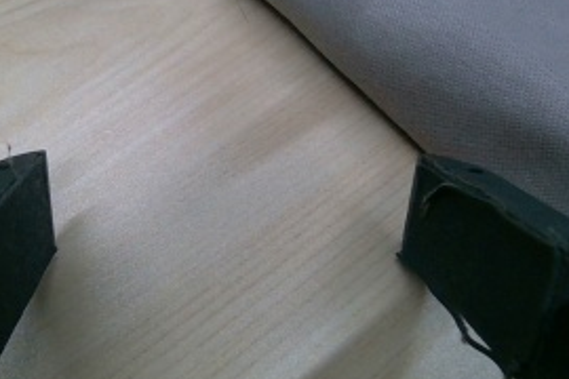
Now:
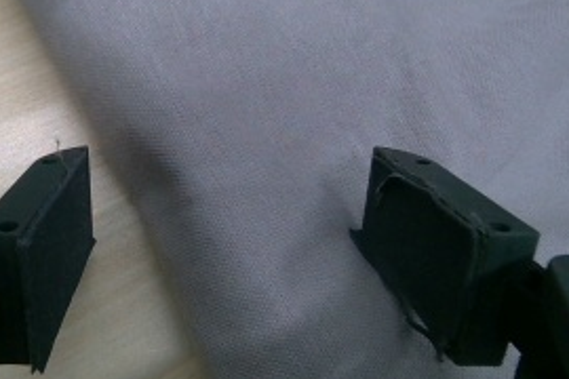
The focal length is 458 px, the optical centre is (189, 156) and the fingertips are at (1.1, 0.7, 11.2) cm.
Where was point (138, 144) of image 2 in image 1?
[509, 122]
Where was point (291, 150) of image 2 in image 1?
out of view
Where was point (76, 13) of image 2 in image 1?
[390, 9]
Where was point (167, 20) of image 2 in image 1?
out of view
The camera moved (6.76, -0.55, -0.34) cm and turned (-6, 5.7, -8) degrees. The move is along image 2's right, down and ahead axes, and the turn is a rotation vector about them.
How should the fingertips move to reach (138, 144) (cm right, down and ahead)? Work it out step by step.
In image 1: (509, 122)
Lens distortion: small
Corrected for the turn = (509, 122) rotated by (6, -5.7, 8) degrees = (452, 117)
Shift in x = 452 - 138 = 314 px
Pixels from centre = 452 - 189 = 263 px
Depth = (focal length × move right - pixels from centre × move ahead) / shift = (458 × 6.76 - 263 × (-0.34)) / 314 = (3096.08 - (-89.42)) / 314 = 3185.5 / 314 = 10.1 cm
Right of the camera = (x - centre x) × depth / focal length = (138 - 189) × 10.1 / 458 = -1.1 cm
Down from the camera = (y - centre y) × depth / focal length = (144 - 156) × 10.1 / 458 = -0.3 cm
From the fingertips = (right, down, depth) - fingertips = (-1.1, -0.3, 10.1) - (1.1, 0.7, 11.2) = (-2.2, -1.0, -1.1) cm
Is that point where the fingertips would close? maybe
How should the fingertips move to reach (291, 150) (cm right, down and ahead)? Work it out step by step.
In image 1: out of view, so can't triangulate
Depth ≈ 10.5 cm
Right of the camera = (x - centre x) × depth / focal length = (291 - 189) × 10.5 / 458 = 2.3 cm
Down from the camera = (y - centre y) × depth / focal length = (150 - 156) × 10.5 / 458 = -0.1 cm
From the fingertips = (right, down, depth) - fingertips = (2.3, -0.1, 10.5) - (1.1, 0.7, 11.2) = (1.2, -0.8, -0.7) cm
Is that point where the fingertips would close? maybe
